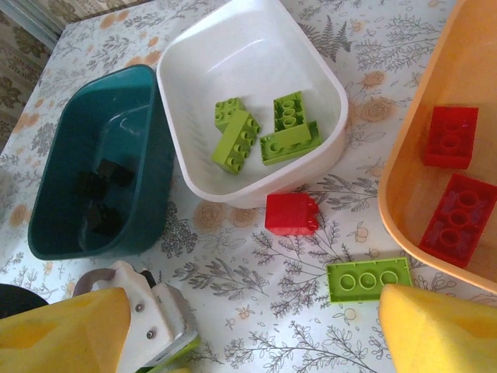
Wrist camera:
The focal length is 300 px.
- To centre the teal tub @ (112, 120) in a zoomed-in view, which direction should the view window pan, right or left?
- Left
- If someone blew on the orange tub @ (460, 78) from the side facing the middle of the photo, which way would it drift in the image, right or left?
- Right
